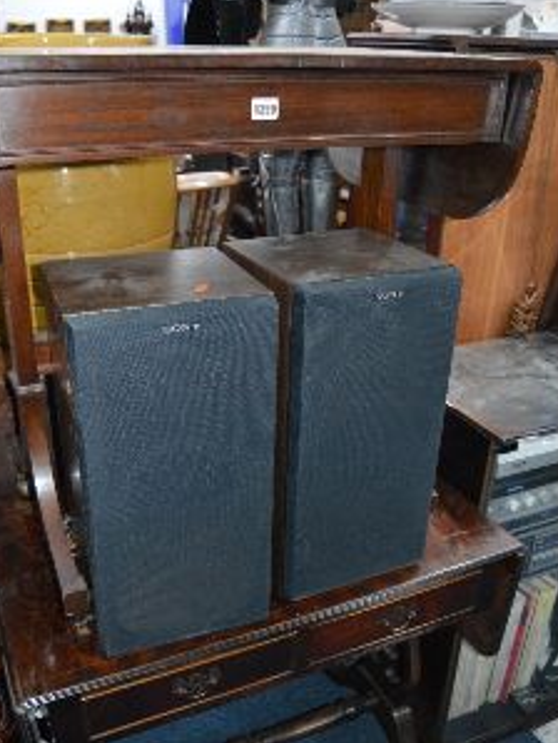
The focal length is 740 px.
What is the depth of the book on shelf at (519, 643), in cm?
163.3
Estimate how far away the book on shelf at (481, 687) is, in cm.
167.6
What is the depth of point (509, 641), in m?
1.640
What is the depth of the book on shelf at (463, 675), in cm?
164.2
